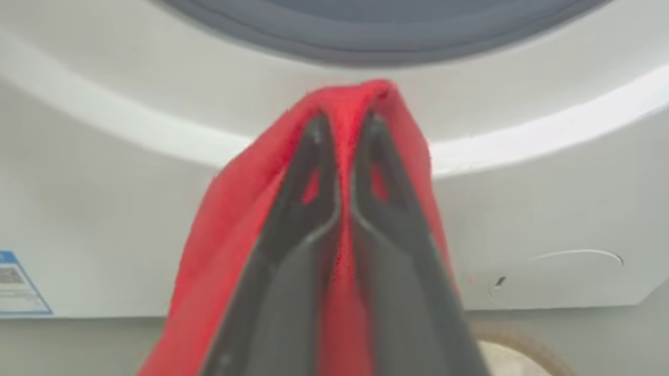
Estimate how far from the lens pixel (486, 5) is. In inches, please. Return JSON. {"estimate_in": 11.4}
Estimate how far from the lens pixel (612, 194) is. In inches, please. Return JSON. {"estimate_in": 15.5}
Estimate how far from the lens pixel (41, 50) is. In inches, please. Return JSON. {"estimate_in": 11.5}
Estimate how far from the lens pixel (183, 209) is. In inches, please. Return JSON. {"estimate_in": 15.1}
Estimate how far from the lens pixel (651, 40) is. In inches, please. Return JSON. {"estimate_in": 12.0}
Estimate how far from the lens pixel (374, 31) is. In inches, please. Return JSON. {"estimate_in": 11.7}
